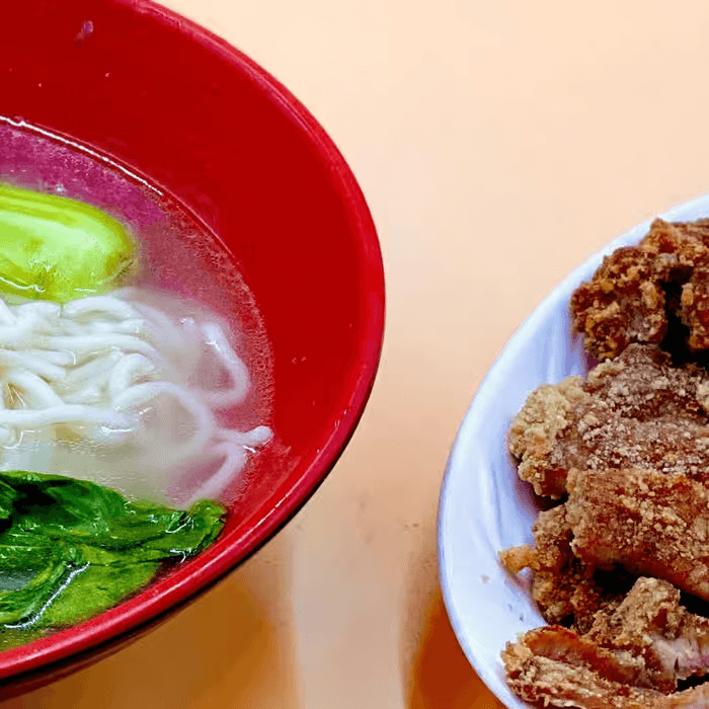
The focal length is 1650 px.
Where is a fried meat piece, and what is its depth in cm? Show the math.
Position in the image: (558, 572)
Edges: (533, 526), (587, 627)
Apparent size = √((587 - 533)² + (627 - 526)²) = 115 px
True size ≈ 3.2 cm
Distance from the camera = focal length × true size / apparent size = 1650 × 3.2 / 115 = 45.9 cm
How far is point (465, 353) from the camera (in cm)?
54.2
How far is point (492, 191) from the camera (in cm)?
58.4
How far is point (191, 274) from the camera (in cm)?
49.4
